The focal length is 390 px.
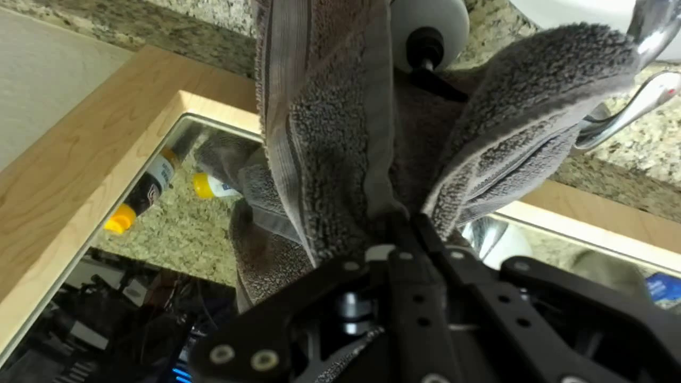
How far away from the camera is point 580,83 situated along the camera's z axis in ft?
0.46

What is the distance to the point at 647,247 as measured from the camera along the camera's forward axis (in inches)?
15.79

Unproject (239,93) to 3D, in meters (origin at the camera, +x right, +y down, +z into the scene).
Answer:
(-0.096, -0.095, 0.370)

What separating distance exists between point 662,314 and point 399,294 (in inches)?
2.62

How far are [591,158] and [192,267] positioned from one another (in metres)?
0.74

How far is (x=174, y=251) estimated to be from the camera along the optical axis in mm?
796

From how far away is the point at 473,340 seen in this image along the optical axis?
0.302 ft

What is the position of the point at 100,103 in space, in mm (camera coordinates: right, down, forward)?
(-200, -75, 325)

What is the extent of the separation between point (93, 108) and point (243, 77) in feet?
0.44

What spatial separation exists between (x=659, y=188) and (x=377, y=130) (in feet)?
1.59

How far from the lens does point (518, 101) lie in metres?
0.15

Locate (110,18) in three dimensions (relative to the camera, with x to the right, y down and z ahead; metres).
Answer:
(-0.235, -0.179, 0.399)

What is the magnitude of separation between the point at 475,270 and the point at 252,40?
40.7cm

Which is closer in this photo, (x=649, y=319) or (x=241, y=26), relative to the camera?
(x=649, y=319)

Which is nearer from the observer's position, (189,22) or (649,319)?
(649,319)

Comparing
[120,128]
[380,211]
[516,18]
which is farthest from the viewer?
[516,18]

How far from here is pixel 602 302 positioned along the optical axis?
0.10 m

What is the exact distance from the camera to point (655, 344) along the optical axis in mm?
91

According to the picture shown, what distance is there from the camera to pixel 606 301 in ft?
0.34

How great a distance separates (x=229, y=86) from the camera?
1.223 feet

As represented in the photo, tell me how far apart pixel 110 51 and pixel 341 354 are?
0.41m

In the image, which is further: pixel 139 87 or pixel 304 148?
pixel 139 87

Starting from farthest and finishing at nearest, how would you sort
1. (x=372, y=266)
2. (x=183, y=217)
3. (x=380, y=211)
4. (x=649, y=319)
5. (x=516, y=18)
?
(x=183, y=217), (x=516, y=18), (x=380, y=211), (x=372, y=266), (x=649, y=319)
